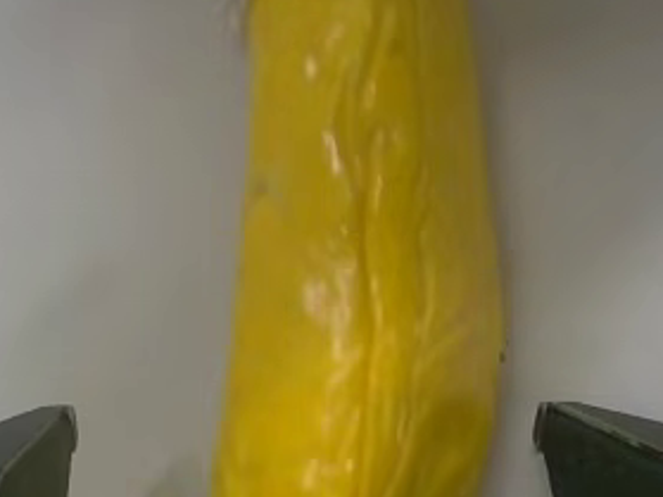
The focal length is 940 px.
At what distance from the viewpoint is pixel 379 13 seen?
0.091 m

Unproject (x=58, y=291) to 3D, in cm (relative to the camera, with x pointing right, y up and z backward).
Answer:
(-4.2, -0.6, -14.2)

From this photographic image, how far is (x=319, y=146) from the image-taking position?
90 mm

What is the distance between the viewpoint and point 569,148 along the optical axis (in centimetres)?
10.7

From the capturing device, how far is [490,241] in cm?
10.0

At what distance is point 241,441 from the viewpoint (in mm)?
86

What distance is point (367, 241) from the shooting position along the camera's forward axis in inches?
3.43

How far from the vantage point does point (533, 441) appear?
99 mm

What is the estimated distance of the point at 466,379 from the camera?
0.300ft

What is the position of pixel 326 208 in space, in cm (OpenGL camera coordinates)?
(-0.1, 0.4, -8.8)

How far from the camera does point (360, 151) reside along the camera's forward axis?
89 mm

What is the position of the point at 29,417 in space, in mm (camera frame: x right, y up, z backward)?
(-27, -15, -82)
